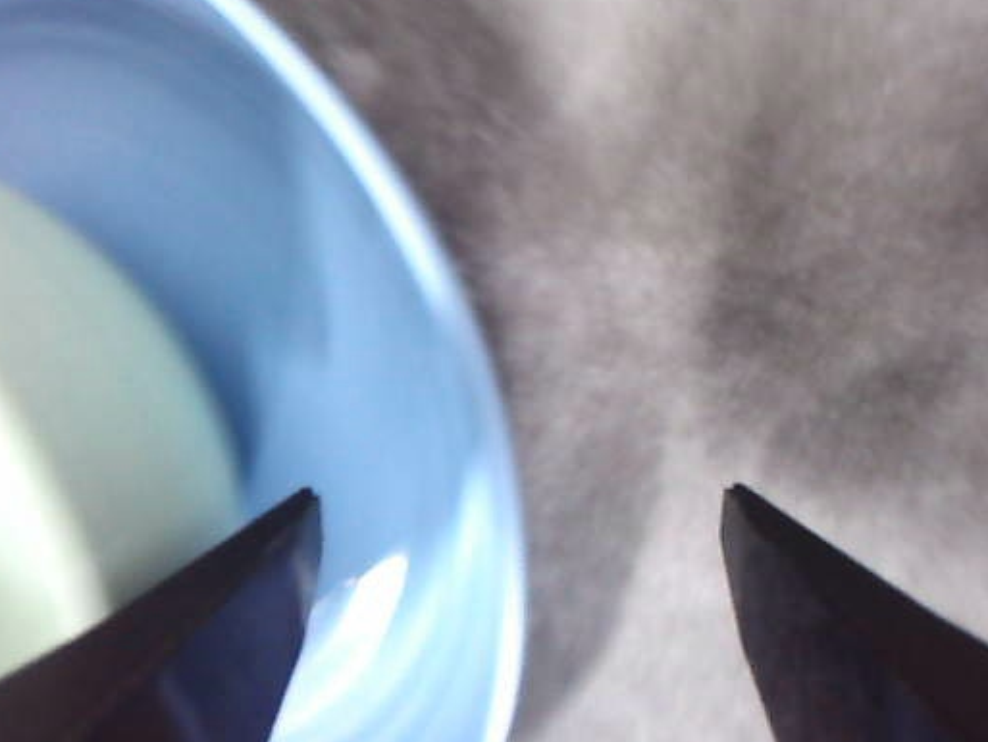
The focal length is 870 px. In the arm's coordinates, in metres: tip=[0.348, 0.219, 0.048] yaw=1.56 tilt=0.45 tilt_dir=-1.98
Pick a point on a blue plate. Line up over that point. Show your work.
Blue plate: at (76, 58)
Going straight down, the gripper lands at: (564, 476)
Error right in the image ≈ -0.083 m
Error up in the image ≈ 0.063 m
Image right, in the arm's axes = (cos(yaw), sin(yaw)) = (cos(1.56), sin(1.56)) = (0.011, 1.000)
Image up, in the arm's axes = (-sin(yaw), cos(yaw)) = (-1.000, 0.011)
Move = error right × image right + error up × image up = -0.083 × (0.011, 1.000) + 0.063 × (-1.000, 0.011) = (-0.064, -0.082) m
New position = tip + move = (0.348, 0.219) + (-0.064, -0.082) = (0.284, 0.137) m
Length of the move = √((-0.064)² + (-0.082)²) = 0.104 m
Lined up before the move (within 0.02 m)? 0.104 ≥ 0.02, so no
